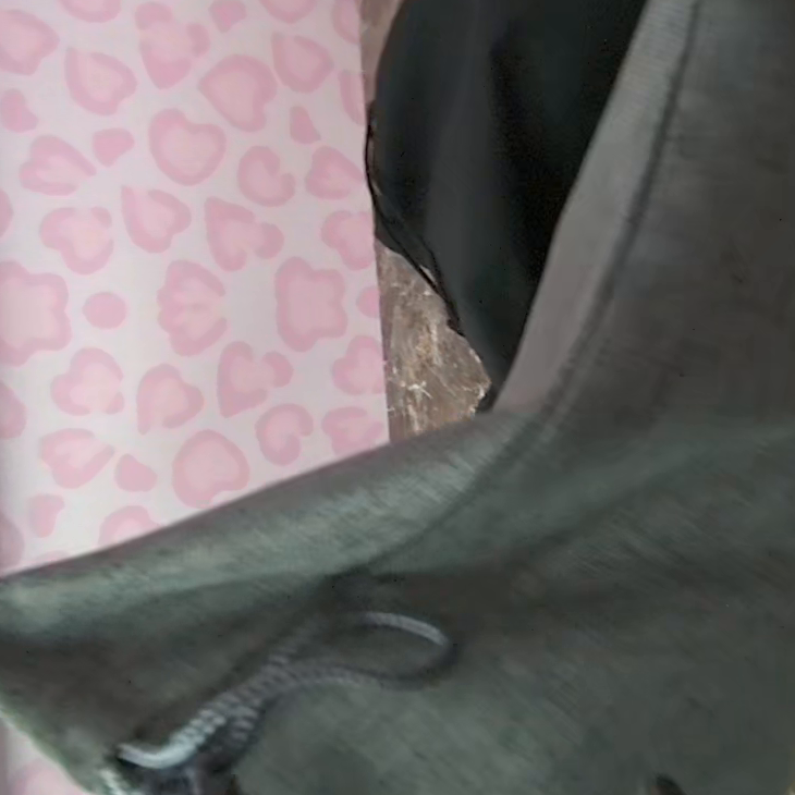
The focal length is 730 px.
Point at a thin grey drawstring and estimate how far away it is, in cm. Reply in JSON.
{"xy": [211, 742], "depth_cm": 12.0}
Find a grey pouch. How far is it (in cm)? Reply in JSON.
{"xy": [639, 538], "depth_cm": 12.6}
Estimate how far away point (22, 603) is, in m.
0.131
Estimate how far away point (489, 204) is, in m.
0.289
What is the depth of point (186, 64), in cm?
72.6
